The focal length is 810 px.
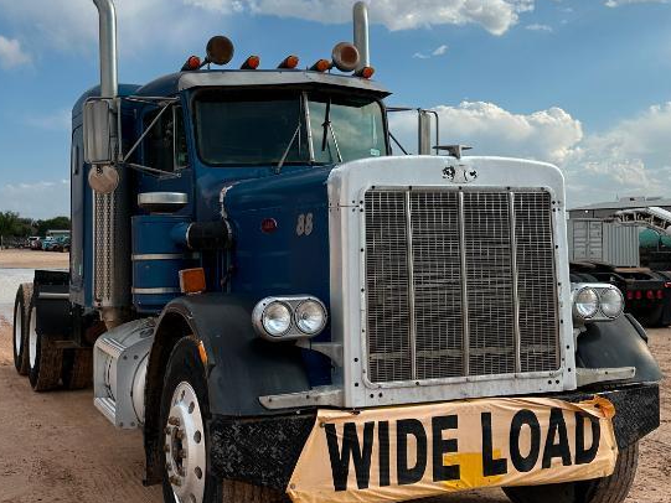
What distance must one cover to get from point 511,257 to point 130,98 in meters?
2.69

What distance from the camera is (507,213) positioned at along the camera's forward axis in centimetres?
401

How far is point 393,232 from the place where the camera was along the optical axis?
3.78 meters

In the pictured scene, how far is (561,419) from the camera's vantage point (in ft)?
13.0

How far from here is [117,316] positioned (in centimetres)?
569

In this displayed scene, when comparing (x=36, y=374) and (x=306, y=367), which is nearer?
(x=306, y=367)

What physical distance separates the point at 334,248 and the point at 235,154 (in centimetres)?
156

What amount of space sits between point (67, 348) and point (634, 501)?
5.21 m

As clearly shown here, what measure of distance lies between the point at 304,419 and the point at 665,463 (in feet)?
11.6

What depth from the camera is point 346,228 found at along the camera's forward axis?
369 cm

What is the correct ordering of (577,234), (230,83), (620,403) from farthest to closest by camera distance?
(577,234) → (230,83) → (620,403)

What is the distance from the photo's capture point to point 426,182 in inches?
150

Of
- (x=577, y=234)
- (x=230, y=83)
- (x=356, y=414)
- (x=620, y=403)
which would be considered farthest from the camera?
(x=577, y=234)

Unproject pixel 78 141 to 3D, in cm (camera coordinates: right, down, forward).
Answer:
(-213, -91, 652)

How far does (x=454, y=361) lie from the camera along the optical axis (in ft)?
12.8

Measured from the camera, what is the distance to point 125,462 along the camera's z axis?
5.70 m

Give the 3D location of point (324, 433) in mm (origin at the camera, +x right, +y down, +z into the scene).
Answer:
(-56, 759, 3506)

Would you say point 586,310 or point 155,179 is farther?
point 155,179

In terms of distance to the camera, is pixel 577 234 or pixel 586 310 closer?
pixel 586 310

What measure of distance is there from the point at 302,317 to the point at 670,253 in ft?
133

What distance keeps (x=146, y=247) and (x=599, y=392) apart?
271cm

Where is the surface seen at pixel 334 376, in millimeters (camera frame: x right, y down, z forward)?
(-14, 565, 3797)

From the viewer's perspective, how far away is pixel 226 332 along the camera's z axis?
3755mm
